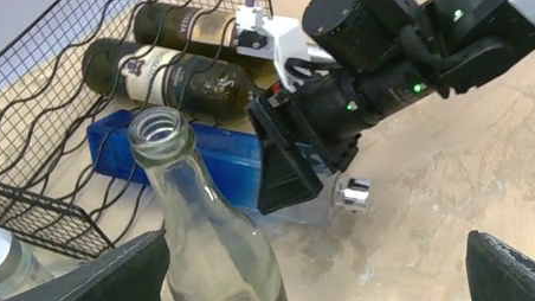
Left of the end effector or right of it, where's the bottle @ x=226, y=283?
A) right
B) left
B
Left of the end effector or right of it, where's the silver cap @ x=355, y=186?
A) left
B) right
B
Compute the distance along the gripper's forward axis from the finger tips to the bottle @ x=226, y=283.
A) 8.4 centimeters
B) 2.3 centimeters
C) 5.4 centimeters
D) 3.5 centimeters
A
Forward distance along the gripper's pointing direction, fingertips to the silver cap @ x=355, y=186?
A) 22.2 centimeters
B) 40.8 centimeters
A
